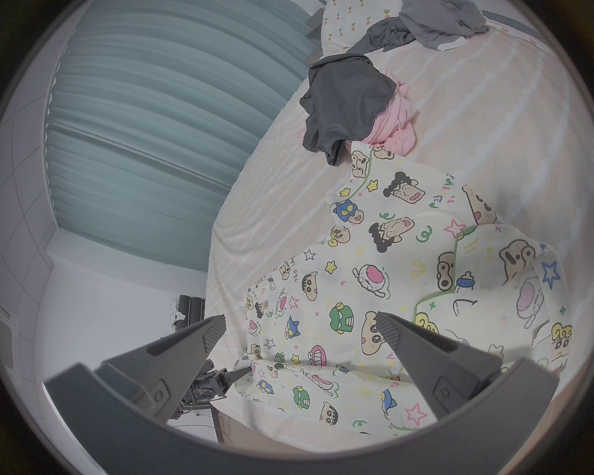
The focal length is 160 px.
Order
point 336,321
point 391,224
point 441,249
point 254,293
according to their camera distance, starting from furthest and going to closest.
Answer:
point 254,293
point 336,321
point 391,224
point 441,249

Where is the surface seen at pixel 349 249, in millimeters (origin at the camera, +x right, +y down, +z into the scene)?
(83, 18, 242)

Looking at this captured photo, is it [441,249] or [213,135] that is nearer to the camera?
[441,249]

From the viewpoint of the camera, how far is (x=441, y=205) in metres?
0.14

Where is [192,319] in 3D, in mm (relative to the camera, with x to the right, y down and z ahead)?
(-1466, 1160, 1858)

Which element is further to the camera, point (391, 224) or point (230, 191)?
point (230, 191)

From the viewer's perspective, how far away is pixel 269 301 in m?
0.38

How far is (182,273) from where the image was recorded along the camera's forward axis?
2142mm

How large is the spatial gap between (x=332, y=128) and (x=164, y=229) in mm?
2177

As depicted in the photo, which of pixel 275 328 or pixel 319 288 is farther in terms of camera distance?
pixel 275 328

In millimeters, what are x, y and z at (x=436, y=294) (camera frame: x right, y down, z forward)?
(151, 61, 133)

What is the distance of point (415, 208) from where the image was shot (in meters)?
0.17

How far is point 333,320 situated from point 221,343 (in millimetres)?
593

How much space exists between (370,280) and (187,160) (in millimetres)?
1656

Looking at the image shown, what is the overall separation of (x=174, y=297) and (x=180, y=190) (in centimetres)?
160.1

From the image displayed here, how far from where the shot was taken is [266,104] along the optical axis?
1.05 metres

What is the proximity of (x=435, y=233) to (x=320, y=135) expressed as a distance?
23.8 cm

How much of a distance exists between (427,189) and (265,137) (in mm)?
1040

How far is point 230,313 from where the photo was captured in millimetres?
555

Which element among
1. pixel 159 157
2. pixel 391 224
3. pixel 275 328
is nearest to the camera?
pixel 391 224

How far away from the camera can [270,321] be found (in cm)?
35.0

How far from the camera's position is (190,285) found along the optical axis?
2.14m

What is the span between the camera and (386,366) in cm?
14.1
